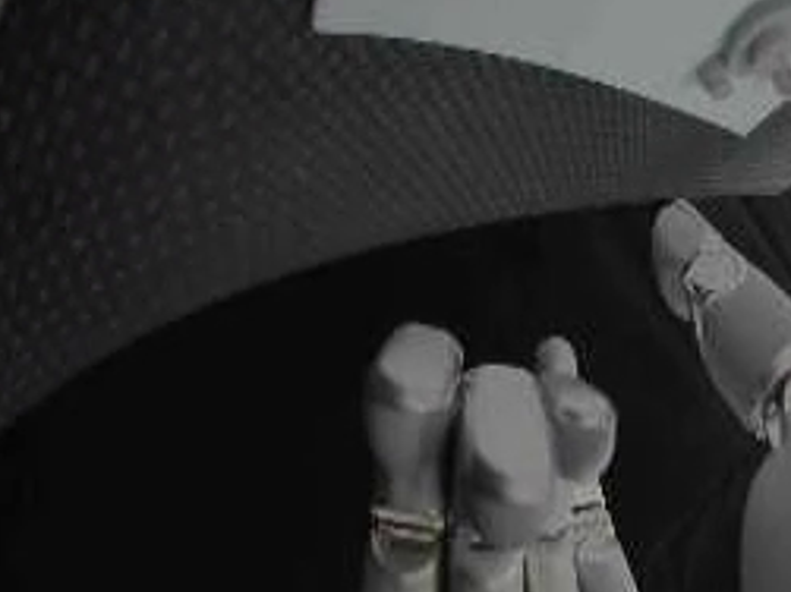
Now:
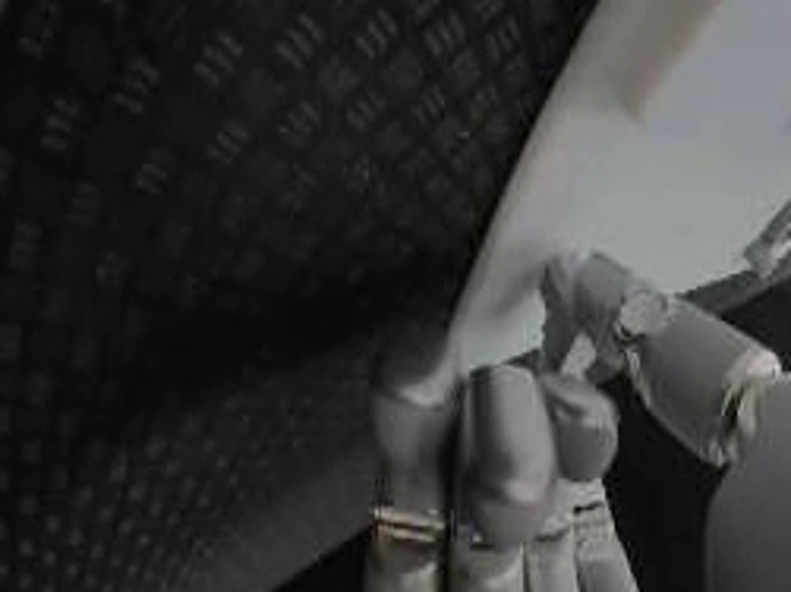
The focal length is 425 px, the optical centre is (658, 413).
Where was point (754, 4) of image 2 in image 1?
out of view
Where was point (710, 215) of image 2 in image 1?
out of view
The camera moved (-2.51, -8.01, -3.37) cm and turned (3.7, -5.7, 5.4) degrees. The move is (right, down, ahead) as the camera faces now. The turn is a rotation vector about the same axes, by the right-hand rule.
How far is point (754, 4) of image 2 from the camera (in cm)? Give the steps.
Same point in image 1: out of view, so can't triangulate
Estimated depth ≈ 6.0 cm
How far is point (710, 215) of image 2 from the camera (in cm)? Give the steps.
Same point in image 1: out of view, so can't triangulate
Estimated depth ≈ 18.3 cm
